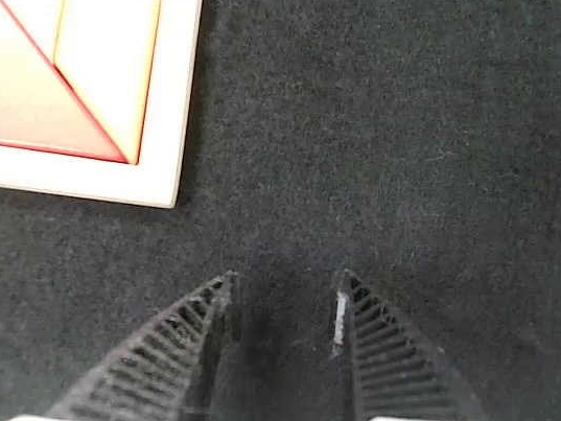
3D dist pixel 17,277 to pixel 294,195 ... 80 mm.
real distance pixel 323,226 to pixel 393,345 ... 48 mm.
pixel 323,226 range from camera ... 138 mm.
distance from pixel 47,211 to pixel 427,186 ... 109 mm.
closer to viewer pixel 427,186 vs pixel 393,345 ... Pixel 393,345.
estimated depth of pixel 294,195 ... 138 mm.
estimated depth of pixel 17,277 ... 129 mm.
